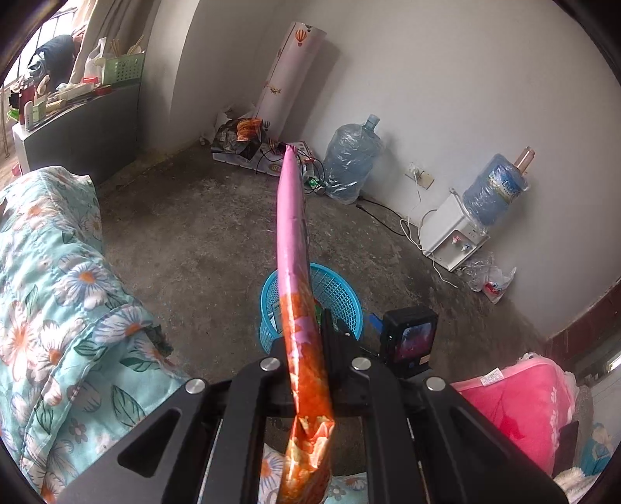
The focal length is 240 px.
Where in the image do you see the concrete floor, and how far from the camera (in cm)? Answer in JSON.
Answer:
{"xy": [186, 240], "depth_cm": 75.9}

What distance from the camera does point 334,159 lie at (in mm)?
1155

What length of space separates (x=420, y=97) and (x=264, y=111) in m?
0.84

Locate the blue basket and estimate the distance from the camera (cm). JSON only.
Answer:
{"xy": [342, 298], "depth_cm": 63.3}

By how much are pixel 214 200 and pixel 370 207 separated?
2.914ft

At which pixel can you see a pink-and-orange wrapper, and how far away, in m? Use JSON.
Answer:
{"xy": [294, 271], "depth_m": 0.093}

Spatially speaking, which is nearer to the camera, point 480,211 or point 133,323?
point 133,323

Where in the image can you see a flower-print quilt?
(58, 294)

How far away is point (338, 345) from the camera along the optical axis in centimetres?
9.7

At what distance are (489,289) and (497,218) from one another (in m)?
0.59

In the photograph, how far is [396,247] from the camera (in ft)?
4.06

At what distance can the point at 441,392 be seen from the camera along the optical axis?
0.202 feet

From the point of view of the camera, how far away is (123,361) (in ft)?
0.40

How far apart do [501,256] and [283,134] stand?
66.31 inches

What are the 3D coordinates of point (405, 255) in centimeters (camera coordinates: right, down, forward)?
(52.0, -2.4, 123.3)

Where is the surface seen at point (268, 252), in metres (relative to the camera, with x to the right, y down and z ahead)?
(-0.158, -0.027, 0.877)

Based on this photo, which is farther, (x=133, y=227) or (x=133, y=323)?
(x=133, y=227)

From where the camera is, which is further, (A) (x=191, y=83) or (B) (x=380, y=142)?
(B) (x=380, y=142)

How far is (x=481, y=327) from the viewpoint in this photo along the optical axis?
116.6 centimetres

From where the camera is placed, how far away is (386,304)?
95.2 centimetres

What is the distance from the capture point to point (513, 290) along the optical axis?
1.41 m
